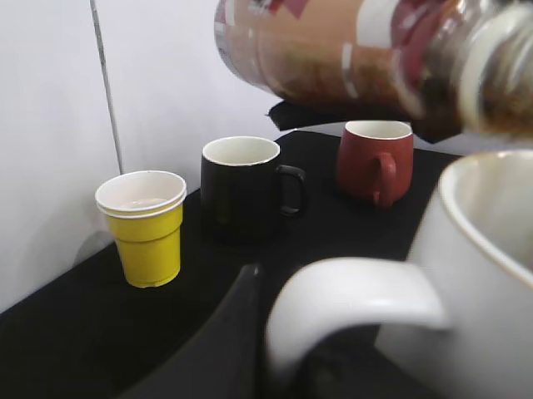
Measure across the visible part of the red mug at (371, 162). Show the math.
Real size ≈ 8.9 cm
Endpoints: (338, 162), (412, 164)
Apparent size = √((412 - 338)² + (164 - 162)²) = 74 px
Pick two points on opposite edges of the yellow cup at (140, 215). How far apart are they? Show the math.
Real size ≈ 10.4 cm
Endpoints: (140, 171), (140, 287)
Apparent size = 287 - 171 = 116 px
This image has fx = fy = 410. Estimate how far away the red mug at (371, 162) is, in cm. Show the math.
Depth = focal length · real size / apparent size = 410 · 8.9 / 74 = 49.3 cm
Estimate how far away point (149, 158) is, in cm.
45.0
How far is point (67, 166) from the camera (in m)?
0.365
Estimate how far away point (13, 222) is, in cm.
33.3
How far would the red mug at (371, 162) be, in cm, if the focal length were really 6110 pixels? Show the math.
Depth = focal length · real size / apparent size = 6110 · 8.9 / 74 = 734.9 cm
